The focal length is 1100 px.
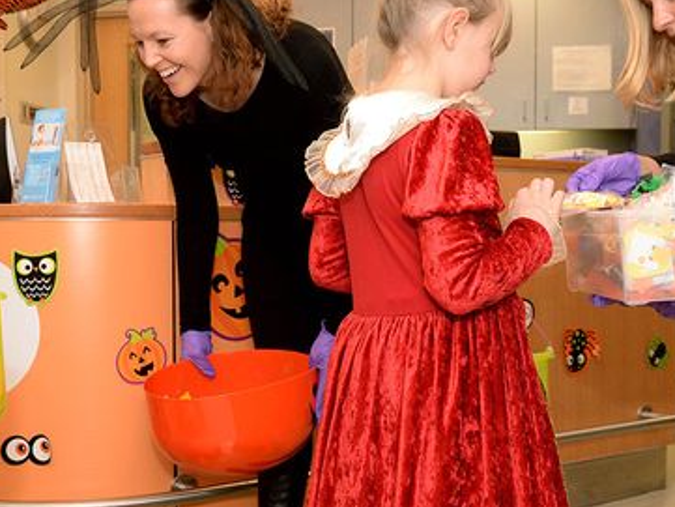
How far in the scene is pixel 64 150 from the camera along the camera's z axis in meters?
2.89

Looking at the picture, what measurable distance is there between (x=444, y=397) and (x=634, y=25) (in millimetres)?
697

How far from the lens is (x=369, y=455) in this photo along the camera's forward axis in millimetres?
1616

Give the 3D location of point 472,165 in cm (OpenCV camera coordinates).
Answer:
(19, -12, 156)

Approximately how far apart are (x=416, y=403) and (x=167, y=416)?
2.31ft

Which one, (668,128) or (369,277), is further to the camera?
(668,128)

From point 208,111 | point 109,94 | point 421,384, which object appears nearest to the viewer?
point 421,384

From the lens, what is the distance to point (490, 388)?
5.29 feet

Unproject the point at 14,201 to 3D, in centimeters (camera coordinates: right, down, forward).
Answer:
(-88, -14, 300)

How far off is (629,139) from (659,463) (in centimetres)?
291

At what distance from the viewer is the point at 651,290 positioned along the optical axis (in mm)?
1568

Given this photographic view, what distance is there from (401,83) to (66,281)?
1.19 meters

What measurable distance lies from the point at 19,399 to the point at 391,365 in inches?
49.2

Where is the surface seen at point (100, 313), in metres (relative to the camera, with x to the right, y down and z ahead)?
(-0.55, 0.14, 2.56)

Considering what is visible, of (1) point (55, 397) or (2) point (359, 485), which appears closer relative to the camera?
(2) point (359, 485)

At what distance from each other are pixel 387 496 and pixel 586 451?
197 centimetres

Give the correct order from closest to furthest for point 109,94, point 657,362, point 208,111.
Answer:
point 208,111
point 657,362
point 109,94

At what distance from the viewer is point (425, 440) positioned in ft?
5.19

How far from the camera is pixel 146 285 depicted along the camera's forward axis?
260 cm

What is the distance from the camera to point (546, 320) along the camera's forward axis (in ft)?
10.7

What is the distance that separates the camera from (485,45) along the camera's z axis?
1677 millimetres

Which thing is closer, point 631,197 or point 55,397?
point 631,197

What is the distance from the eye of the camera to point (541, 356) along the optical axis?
7.74ft
